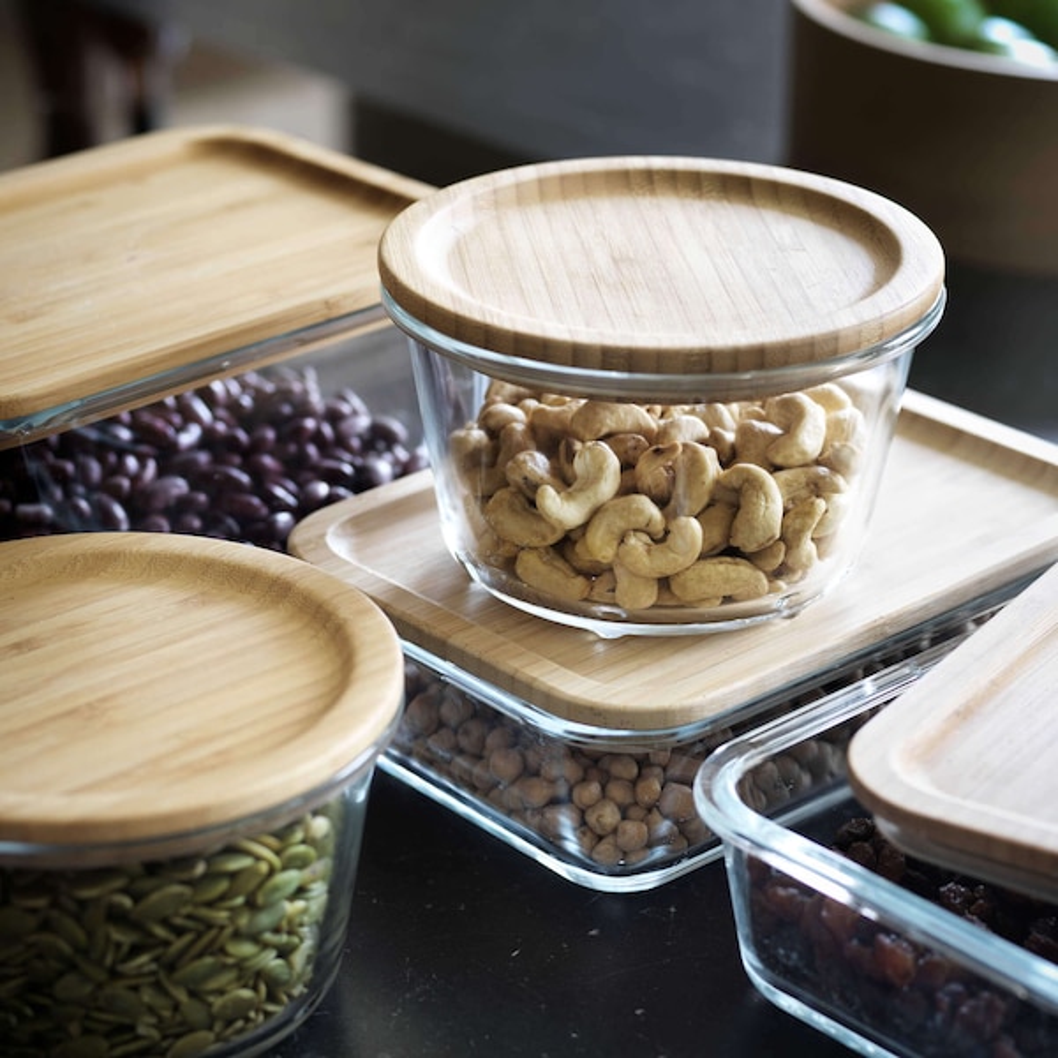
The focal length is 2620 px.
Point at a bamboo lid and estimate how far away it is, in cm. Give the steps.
Position in the image: (660, 263)
Edge pixels: (379, 258), (940, 268)
Size in the image = √((940 − 379)² + (268 − 258)²) = 561 px
Physical size ≈ 14.6 cm
Depth = focal length × physical size ÷ size in the image = 2620 × 14.6 ÷ 561 = 68.2 cm
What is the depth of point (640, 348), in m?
0.627
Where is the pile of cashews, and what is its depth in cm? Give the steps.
Position in the image: (658, 494)
Edge pixels: (468, 498), (849, 491)
Size in the image = √((849 − 468)² + (498 − 491)²) = 381 px
Physical size ≈ 9.7 cm
Depth = focal length × physical size ÷ size in the image = 2620 × 9.7 ÷ 381 = 66.7 cm
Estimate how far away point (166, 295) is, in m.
0.769
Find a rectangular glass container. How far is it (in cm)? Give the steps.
Position in the image: (612, 771)
Edge pixels: (379, 766), (1009, 591)
Size in the image = √((1009 − 379)² + (766 − 591)²) = 654 px
Physical size ≈ 16.8 cm
Depth = focal length × physical size ÷ size in the image = 2620 × 16.8 ÷ 654 = 67.3 cm
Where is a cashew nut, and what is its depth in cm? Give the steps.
Position in the image: (718, 581)
Edge pixels: (669, 582), (766, 579)
Size in the image = √((766 − 669)² + (582 − 579)²) = 97 px
Physical size ≈ 2.5 cm
Depth = focal length × physical size ÷ size in the image = 2620 × 2.5 ÷ 97 = 67.5 cm
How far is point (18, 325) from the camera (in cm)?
74.7
